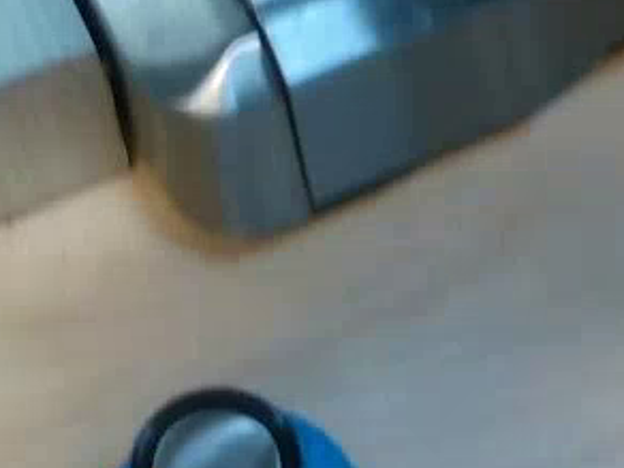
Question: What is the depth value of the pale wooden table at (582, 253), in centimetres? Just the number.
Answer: 26.7

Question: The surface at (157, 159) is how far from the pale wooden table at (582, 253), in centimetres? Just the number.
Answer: 8.9

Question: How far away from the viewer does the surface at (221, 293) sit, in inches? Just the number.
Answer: 10.4

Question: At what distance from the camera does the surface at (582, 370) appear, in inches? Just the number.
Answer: 10.1

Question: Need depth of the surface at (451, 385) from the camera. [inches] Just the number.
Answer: 10.1

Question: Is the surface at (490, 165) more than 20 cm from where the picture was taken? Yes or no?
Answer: Yes

